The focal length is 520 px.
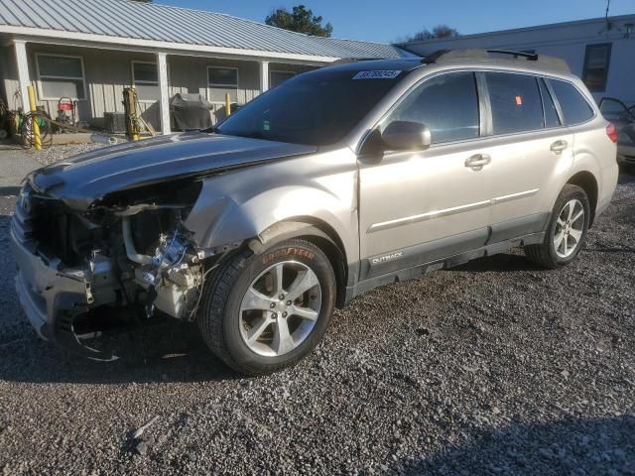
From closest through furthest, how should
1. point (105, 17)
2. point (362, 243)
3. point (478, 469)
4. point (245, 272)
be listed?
point (478, 469)
point (245, 272)
point (362, 243)
point (105, 17)

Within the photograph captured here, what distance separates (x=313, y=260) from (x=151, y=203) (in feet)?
3.12

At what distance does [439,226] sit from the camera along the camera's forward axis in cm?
366

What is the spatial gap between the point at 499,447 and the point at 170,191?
208 centimetres

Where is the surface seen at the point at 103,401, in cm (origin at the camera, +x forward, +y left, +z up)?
(274, 113, -87)

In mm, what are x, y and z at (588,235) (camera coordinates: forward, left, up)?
(6156, -3231, 30)

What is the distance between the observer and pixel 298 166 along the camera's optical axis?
2.99 metres

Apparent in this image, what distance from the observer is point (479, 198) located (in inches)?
152

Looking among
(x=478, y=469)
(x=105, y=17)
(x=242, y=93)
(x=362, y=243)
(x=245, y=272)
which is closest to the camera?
(x=478, y=469)

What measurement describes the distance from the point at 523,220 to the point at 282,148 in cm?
227

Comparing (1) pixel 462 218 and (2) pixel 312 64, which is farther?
(2) pixel 312 64

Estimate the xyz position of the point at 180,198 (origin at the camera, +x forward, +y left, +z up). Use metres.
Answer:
(2.77, 0.74, 0.21)

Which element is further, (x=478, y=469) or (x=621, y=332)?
(x=621, y=332)

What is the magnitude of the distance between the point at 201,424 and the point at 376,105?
220 cm

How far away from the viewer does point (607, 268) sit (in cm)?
496

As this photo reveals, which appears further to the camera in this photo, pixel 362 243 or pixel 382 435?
pixel 362 243

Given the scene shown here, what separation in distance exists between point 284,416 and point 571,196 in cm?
352

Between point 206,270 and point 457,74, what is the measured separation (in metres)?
2.42

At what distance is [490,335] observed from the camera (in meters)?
3.54

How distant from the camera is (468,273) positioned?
15.6 feet

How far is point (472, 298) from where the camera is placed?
417 cm

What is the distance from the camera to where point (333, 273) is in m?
3.21

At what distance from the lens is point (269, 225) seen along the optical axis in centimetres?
276
